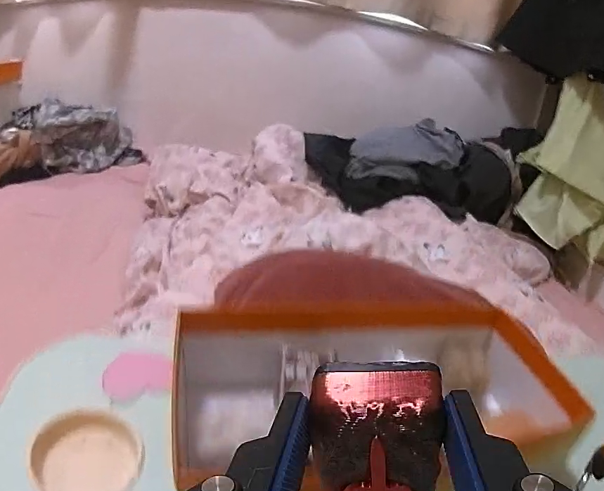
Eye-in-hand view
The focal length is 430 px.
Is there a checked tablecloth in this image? no
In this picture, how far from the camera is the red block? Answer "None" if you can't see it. Approximately 10.1 cm.
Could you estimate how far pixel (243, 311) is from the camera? Pixel (243, 311) sits about 26.3 cm away.
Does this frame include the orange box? yes
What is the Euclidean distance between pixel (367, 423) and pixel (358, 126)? Just about 126.8 cm.
